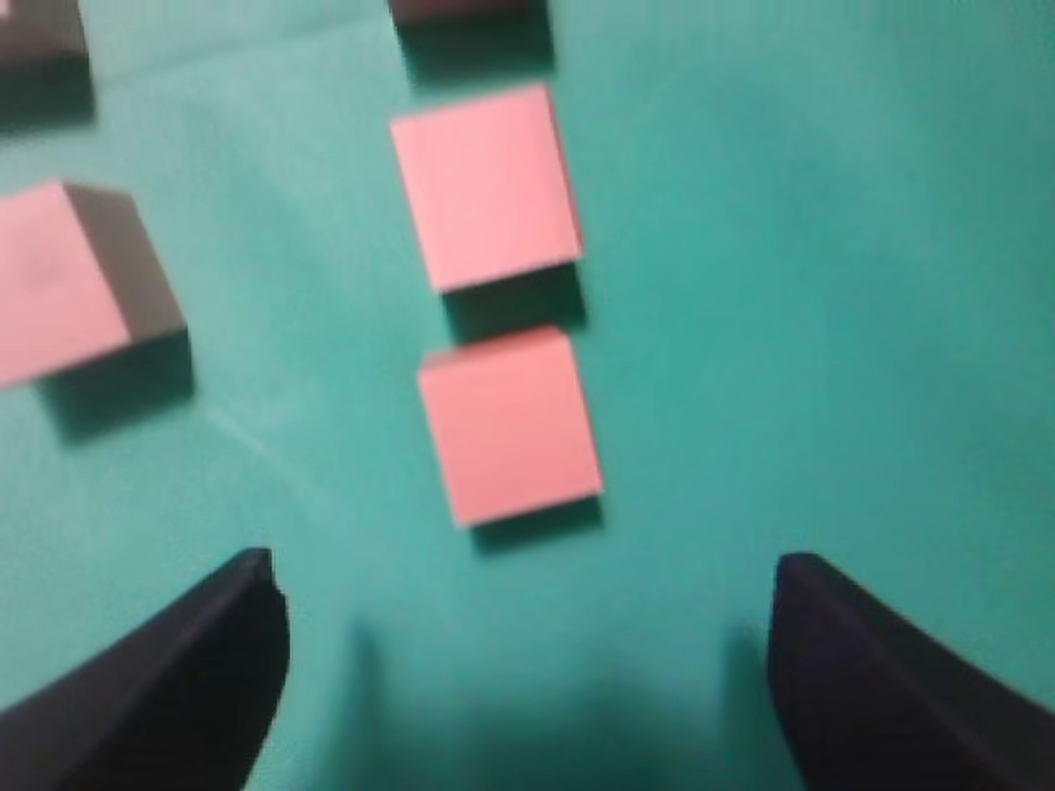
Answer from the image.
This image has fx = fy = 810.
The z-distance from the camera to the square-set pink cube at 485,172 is 5.9 inches.
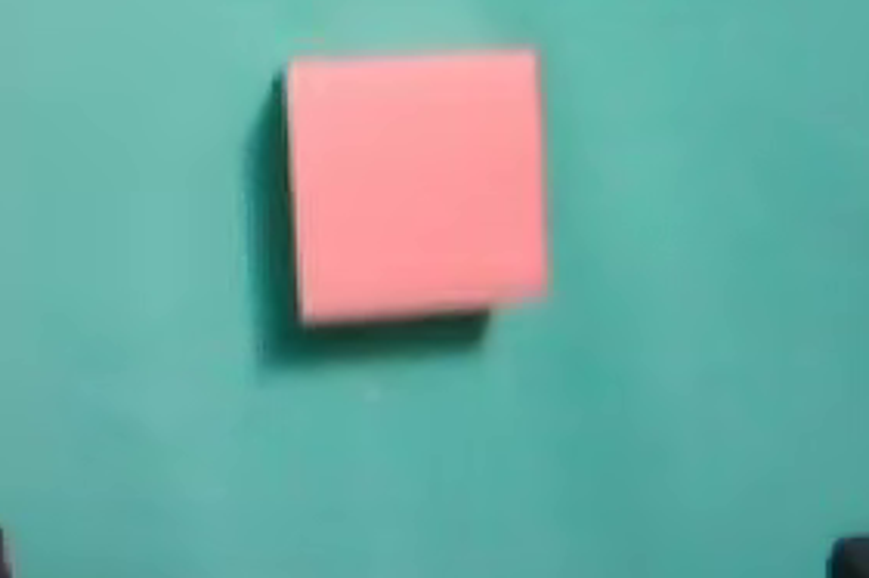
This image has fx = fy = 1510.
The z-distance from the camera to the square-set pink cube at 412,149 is 7.2 inches.
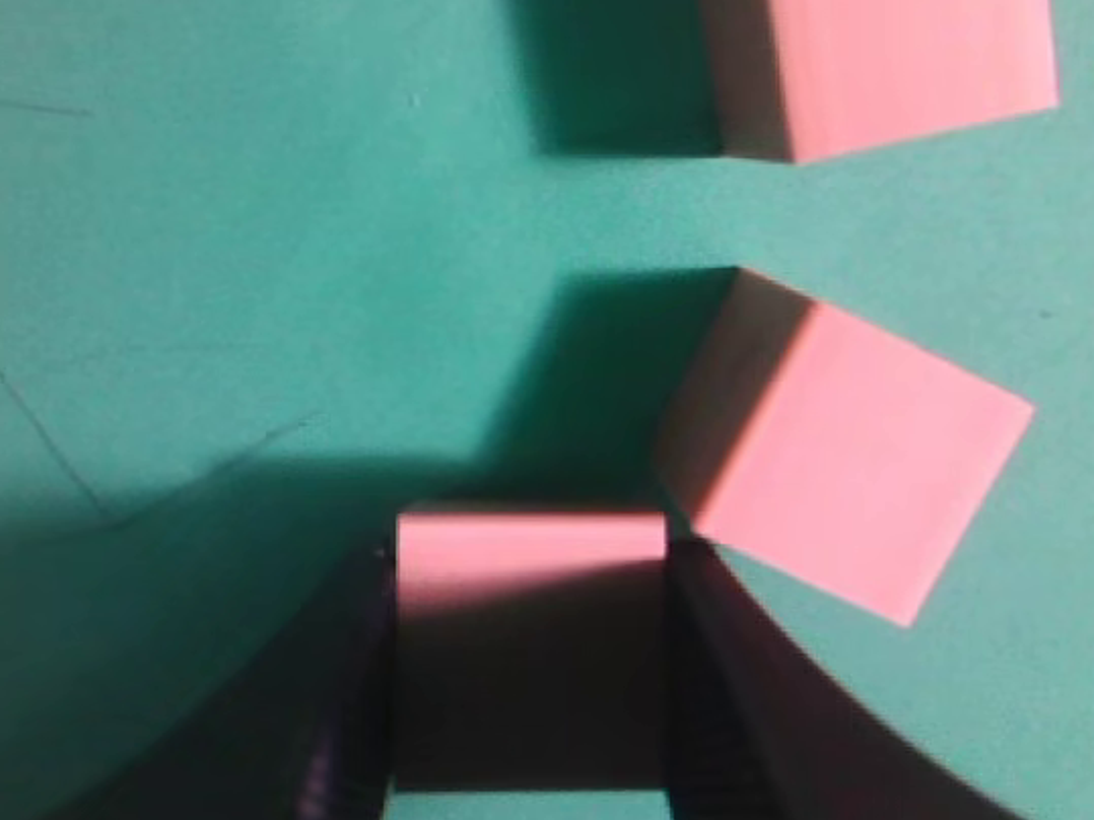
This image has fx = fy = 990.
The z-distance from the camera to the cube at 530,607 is 4.3 inches.
